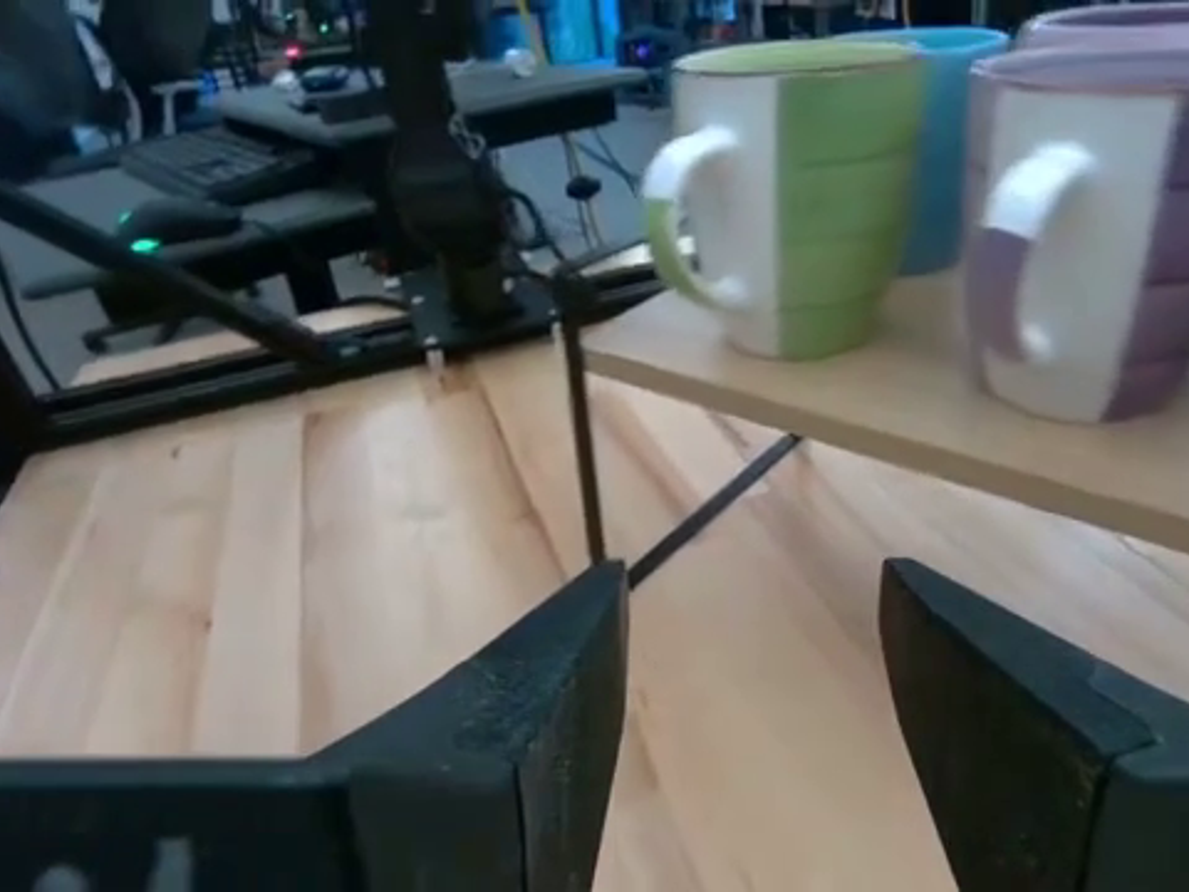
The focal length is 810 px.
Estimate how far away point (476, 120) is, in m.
1.043
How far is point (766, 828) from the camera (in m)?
0.306
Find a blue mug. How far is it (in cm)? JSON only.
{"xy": [954, 48], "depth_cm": 33.4}
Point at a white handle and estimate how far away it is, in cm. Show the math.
Position in the image: (1026, 196)
Edges: (1000, 353), (1045, 145)
Apparent size = √((1045 − 1000)² + (353 − 145)²) = 213 px
True size ≈ 5.7 cm
Distance = focal length × true size / apparent size = 810 × 5.7 / 213 = 21.7 cm
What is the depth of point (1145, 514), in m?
0.225
